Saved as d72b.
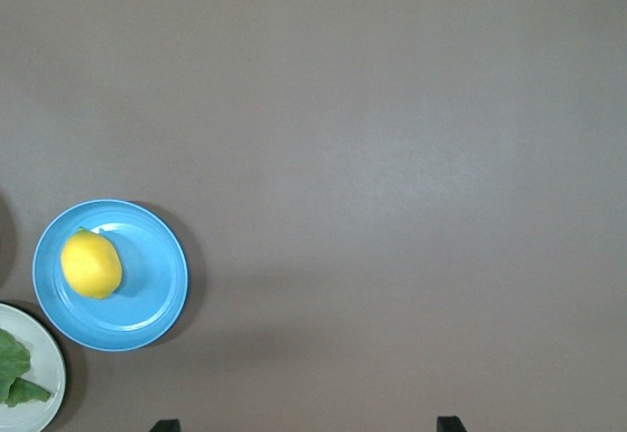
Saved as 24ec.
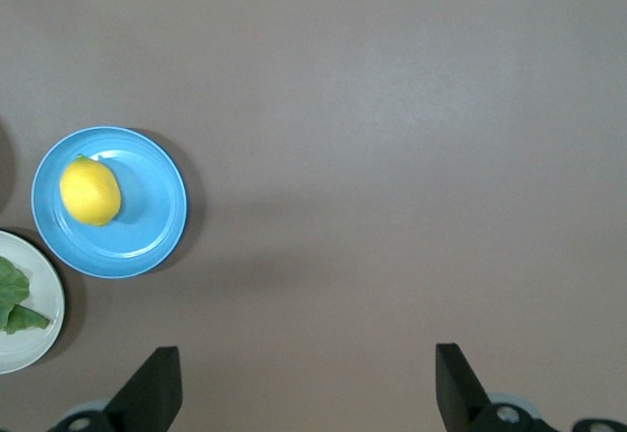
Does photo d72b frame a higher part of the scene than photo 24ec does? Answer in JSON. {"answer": "yes"}
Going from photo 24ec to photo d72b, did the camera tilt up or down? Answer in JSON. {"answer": "up"}
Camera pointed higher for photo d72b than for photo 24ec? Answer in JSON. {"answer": "yes"}
